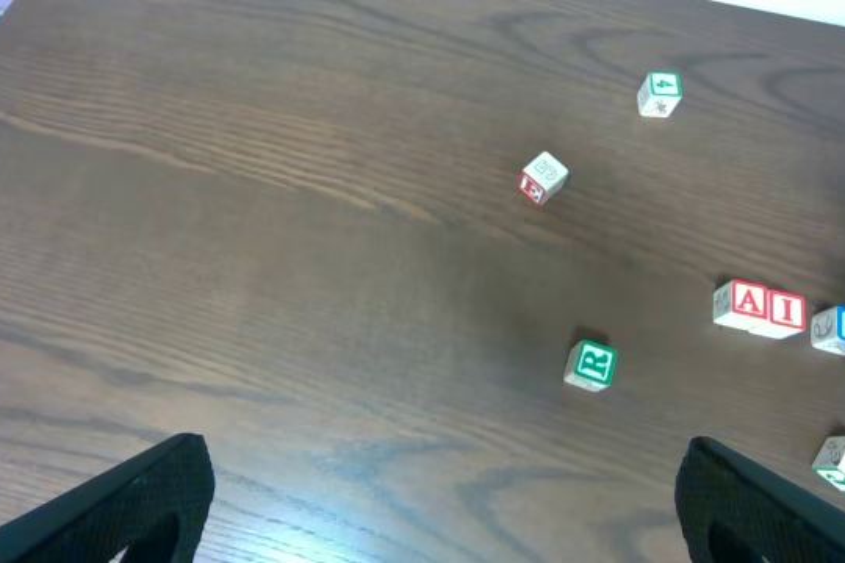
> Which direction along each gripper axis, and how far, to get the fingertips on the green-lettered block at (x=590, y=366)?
Right: 116 millimeters, then down: 158 millimeters, then forward: 251 millimeters.
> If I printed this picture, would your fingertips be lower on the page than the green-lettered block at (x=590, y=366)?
Yes.
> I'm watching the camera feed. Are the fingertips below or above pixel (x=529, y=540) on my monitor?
Above.
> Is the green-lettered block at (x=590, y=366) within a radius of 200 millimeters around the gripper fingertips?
No.
